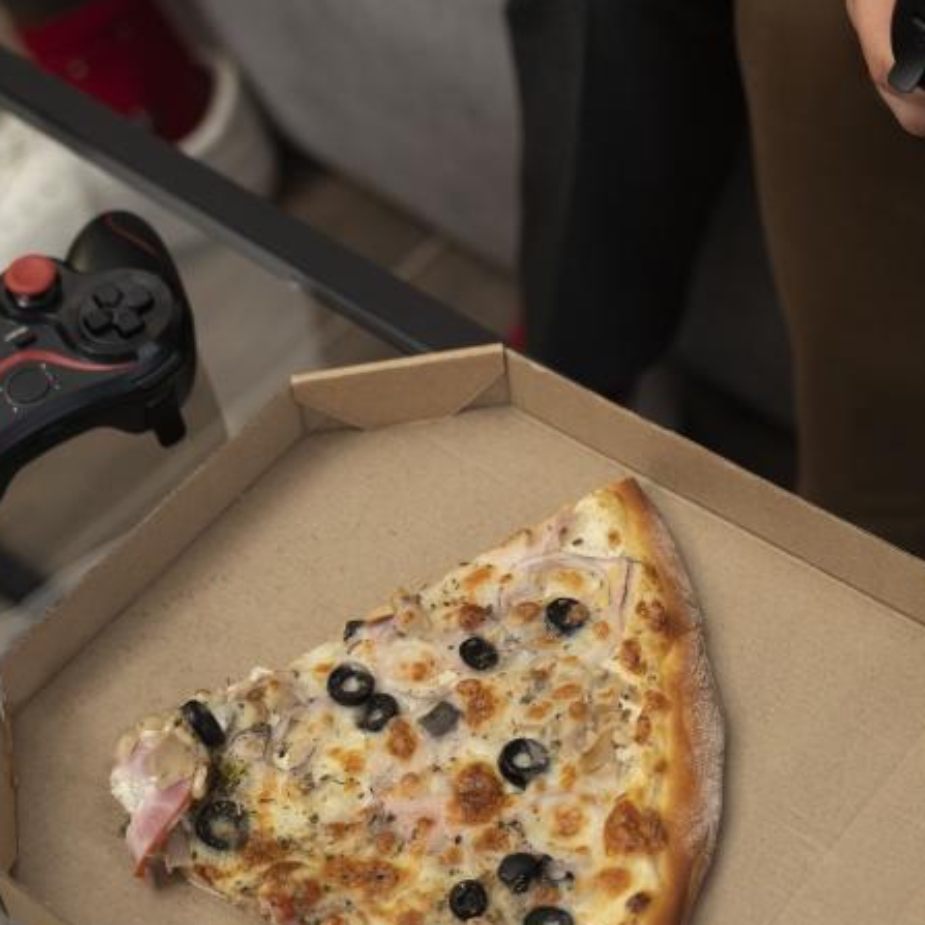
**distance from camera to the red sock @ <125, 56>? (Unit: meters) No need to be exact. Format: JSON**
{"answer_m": 1.8}

